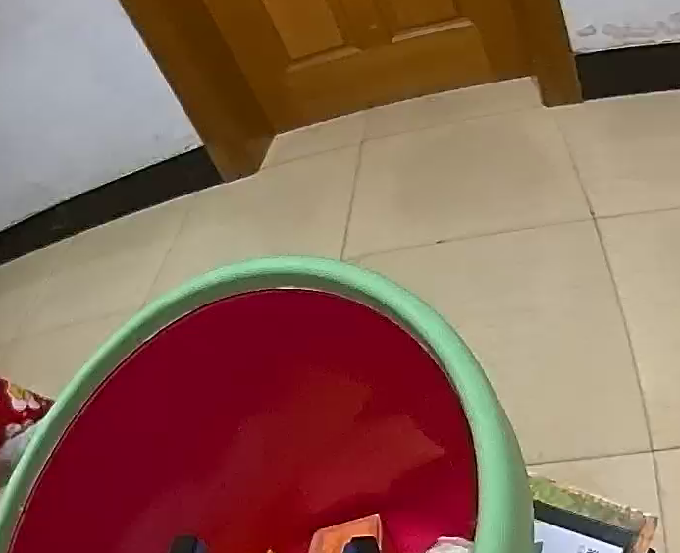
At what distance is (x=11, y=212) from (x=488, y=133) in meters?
1.508

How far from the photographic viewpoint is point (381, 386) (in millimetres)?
279

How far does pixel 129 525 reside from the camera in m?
0.301

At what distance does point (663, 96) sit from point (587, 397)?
90.7 cm

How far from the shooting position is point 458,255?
109.8cm

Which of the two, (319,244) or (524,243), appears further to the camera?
(319,244)

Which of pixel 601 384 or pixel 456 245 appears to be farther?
pixel 456 245

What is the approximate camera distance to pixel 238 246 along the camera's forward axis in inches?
54.73

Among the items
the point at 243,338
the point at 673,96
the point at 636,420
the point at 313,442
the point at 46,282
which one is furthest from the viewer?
the point at 46,282

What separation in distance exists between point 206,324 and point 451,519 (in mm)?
197

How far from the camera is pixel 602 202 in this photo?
1.072m

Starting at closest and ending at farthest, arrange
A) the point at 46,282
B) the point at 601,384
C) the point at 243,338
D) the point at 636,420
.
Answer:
1. the point at 243,338
2. the point at 636,420
3. the point at 601,384
4. the point at 46,282

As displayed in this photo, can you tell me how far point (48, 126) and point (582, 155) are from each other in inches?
55.71

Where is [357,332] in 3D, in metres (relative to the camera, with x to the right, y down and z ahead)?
(0.008, 0.024, 0.258)

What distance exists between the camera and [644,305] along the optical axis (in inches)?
33.88

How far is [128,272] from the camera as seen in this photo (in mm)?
1516

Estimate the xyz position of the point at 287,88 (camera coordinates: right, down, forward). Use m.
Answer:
(-0.140, -0.541, 1.681)

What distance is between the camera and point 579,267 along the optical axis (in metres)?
0.967

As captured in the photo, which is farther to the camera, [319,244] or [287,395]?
[319,244]

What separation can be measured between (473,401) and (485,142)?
4.144 ft

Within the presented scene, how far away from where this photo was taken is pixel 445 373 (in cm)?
20.0

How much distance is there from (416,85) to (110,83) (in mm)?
823

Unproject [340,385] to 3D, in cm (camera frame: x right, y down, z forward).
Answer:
(0.1, 5.3, 29.6)
